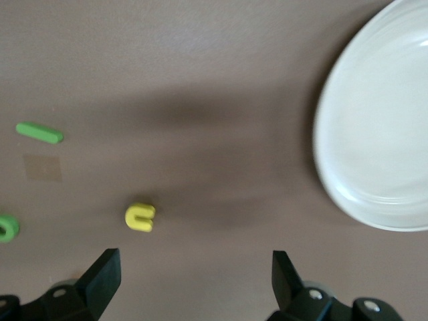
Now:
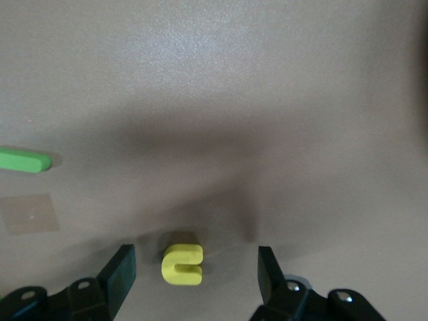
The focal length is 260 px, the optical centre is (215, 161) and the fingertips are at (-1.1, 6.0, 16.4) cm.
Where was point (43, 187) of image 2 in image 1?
[55, 152]
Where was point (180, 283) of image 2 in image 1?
[137, 228]
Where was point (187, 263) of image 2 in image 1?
[143, 216]
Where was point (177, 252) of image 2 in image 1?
[137, 207]
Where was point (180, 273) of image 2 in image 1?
[138, 221]
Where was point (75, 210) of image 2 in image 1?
[75, 170]
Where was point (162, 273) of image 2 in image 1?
[126, 220]
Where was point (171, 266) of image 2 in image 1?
[132, 216]
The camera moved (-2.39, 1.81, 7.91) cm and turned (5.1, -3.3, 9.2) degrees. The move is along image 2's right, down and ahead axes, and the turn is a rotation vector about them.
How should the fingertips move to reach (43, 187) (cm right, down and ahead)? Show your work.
Same point in image 1: (55, 152)
Lens distortion: small
With the camera's turn undone = (55, 152) rotated by (-5.1, 3.3, -9.2) degrees = (77, 199)
Parallax in x = 77 − 43 = 34 px
Pixels from centre = 77 − 215 = -138 px
Depth = (focal length × move right − pixels from centre × move ahead) / parallax = (260 × (-2.39) − (-138) × 7.91) / 34 = (-621.4 − (-1091.58)) / 34 = 470.18 / 34 = 13.8 cm
Right of the camera ≈ -9.3 cm
Down from the camera ≈ 1.4 cm
From the fingertips = (right, down, depth) − fingertips = (-9.3, 1.4, 13.8) − (-1.1, 6.0, 16.4) = (-8.2, -4.6, -2.6) cm
Between the fingers? no
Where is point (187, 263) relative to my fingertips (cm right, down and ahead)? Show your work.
Same point in image 1: (143, 216)
Lens distortion: small
With the camera's turn undone = (143, 216) rotated by (-5.1, 3.3, -9.2) degrees = (169, 250)
Parallax in x = 169 − 187 = -18 px
Pixels from centre = 169 − 215 = -46 px
Depth = (focal length × move right − pixels from centre × move ahead) / parallax = (260 × (-2.39) − (-46) × 7.91) / (-18) = (-621.4 − (-363.86)) / (-18) = -257.54 / (-18) = 14.3 cm
Right of the camera = (x − centre x) × depth / focal length = (187 − 215) × 14.3 / 260 = -1.5 cm
Down from the camera = (y − centre y) × depth / focal length = (263 − 161) × 14.3 / 260 = 5.6 cm
From the fingertips = (right, down, depth) − fingertips = (-1.5, 5.6, 14.3) − (-1.1, 6.0, 16.4) = (-0.4, -0.4, -2.1) cm
Between the fingers? yes
